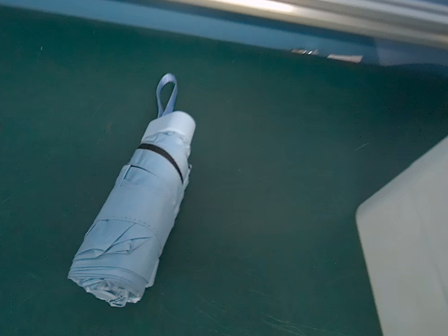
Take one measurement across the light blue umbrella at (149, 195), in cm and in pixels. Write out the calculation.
Physical size ≈ 15.7 cm
Edges: (100, 298), (189, 115)
Size in the image = √((189 − 100)² + (298 − 115)²) = 203 px
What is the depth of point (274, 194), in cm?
30.5
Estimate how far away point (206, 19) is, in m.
0.371
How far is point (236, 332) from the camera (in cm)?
24.6
